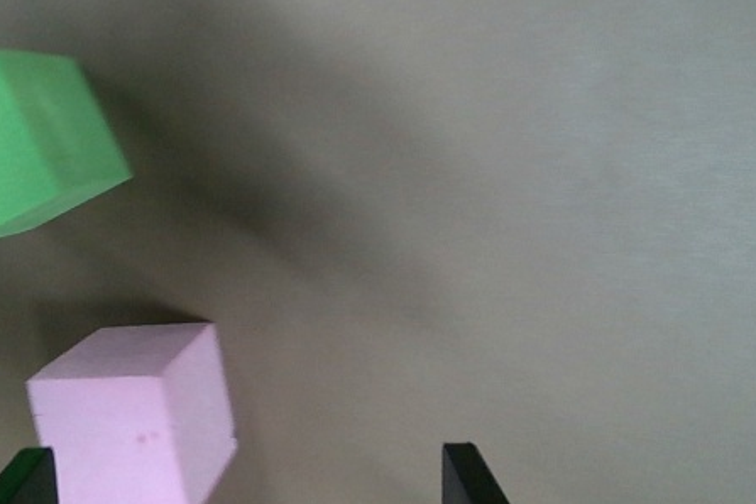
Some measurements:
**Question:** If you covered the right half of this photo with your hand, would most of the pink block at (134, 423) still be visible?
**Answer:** yes

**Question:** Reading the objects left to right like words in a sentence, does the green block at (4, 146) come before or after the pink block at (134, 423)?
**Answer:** before

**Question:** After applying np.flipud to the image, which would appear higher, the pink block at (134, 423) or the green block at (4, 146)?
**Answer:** the pink block

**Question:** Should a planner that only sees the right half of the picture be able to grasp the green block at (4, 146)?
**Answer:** no

